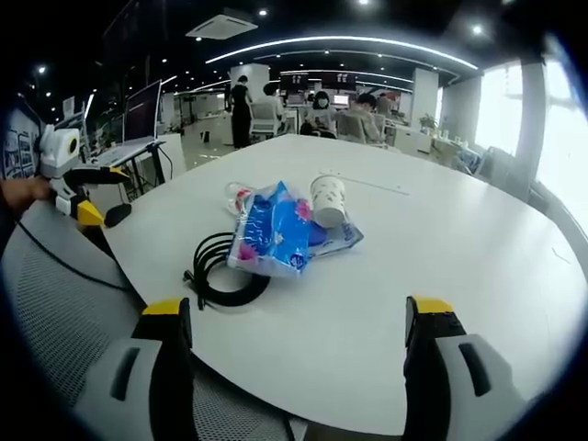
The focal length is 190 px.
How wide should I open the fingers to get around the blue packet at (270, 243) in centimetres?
10.7 centimetres
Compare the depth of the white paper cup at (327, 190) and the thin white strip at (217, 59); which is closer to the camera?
the white paper cup
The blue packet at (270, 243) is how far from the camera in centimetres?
23.2 centimetres
